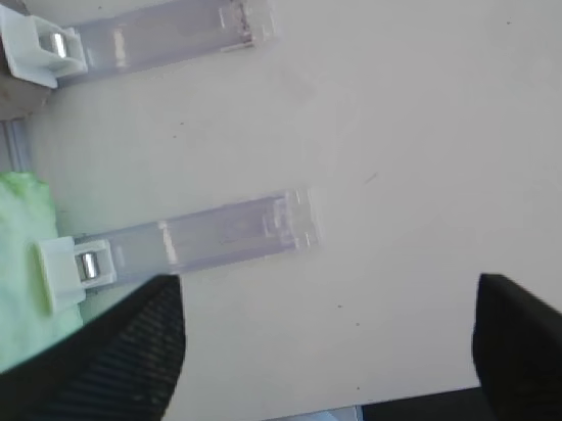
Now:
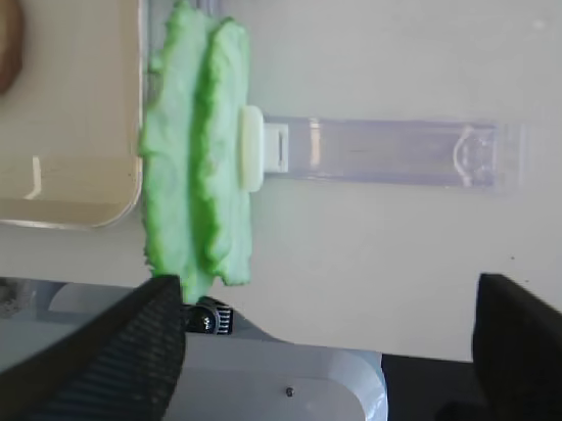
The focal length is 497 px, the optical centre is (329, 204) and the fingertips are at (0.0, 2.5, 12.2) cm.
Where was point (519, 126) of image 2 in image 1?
[306, 189]
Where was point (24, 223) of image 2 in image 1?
out of view
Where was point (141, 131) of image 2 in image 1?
out of view
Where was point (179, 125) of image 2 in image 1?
out of view
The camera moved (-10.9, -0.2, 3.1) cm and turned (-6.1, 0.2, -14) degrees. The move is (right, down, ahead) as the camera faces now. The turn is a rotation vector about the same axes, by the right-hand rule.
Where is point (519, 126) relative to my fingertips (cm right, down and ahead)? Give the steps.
In image 1: (306, 189)
Lens distortion: small
Without the rotation = (306, 189) rotated by (6.1, -0.2, 14) degrees = (315, 131)
Disparity in x = 315 - 519 = -204 px
Pixels from centre = 315 - 329 = -14 px
Depth = (focal length * move right - pixels from centre * move ahead) / disparity = (497 * (-10.9) - (-14) * 3.1) / (-204) = (-5417.3 - (-43.4)) / (-204) = -5373.9 / (-204) = 26.3 cm
Right of the camera = (x - centre x) * depth / focal length = (519 - 329) * 26.3 / 497 = 10.1 cm
Down from the camera = (y - centre y) * depth / focal length = (126 - 204) * 26.3 / 497 = -4.1 cm
Offset = (right, down, depth) - fingertips = (10.1, -4.1, 26.3) - (0.0, 2.5, 12.2) = (10.1, -6.6, 14.1) cm
Between the fingers? no
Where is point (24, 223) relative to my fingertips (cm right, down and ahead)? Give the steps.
In image 1: out of view, so can't triangulate
Depth by eye: about 26.5 cm
Right of the camera: about -16.1 cm
Down from the camera: about 1.0 cm
Offset = (right, down, depth) - fingertips = (-16.1, 1.0, 26.5) - (0.0, 2.5, 12.2) = (-16.1, -1.5, 14.3) cm
Between the fingers? no
